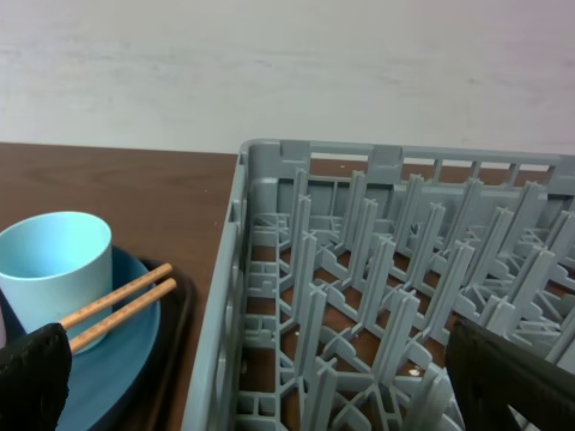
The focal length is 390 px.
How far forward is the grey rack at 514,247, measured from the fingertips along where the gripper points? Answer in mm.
Roughly 271 millimeters.
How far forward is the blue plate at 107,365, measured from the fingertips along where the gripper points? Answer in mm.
Roughly 132 millimeters.
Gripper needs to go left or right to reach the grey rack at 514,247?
Right!
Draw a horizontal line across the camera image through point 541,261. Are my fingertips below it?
Yes.
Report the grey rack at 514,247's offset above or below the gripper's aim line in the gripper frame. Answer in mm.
The gripper's vertical error to the grey rack at 514,247, expressed in its own frame, is 122 millimeters down.
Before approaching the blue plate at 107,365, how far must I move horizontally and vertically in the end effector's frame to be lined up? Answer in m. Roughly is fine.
It's 0.10 meters left and 0.14 meters down in the gripper's frame.
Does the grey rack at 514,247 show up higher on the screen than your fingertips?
Yes.
